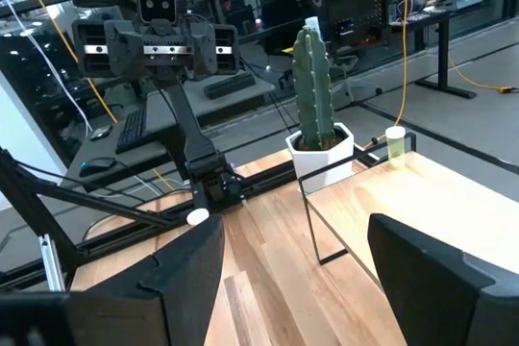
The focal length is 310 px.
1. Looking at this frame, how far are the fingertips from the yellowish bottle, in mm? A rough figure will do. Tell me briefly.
About 394 millimetres from the yellowish bottle.
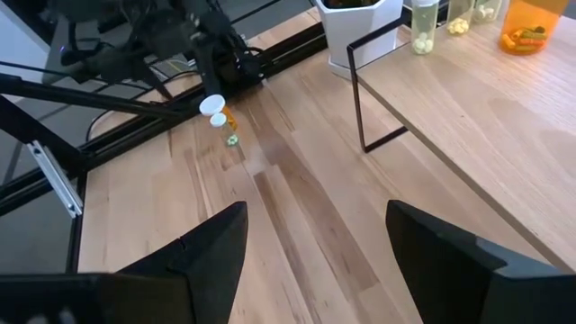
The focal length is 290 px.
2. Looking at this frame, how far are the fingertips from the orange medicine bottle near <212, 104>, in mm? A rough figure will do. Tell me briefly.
About 432 millimetres from the orange medicine bottle near <212, 104>.
